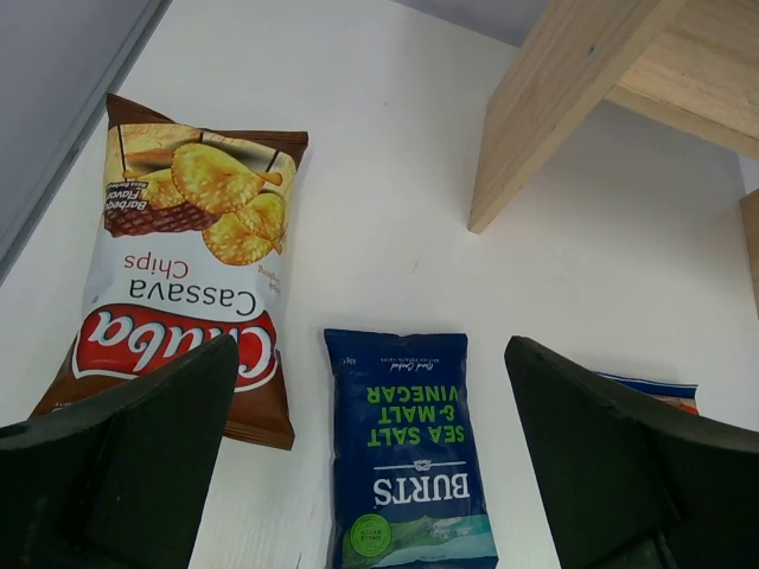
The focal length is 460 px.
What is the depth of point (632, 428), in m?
0.08
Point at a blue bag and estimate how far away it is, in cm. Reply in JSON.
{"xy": [409, 500], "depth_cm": 34.9}
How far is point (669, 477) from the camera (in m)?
0.07
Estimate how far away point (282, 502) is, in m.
0.36
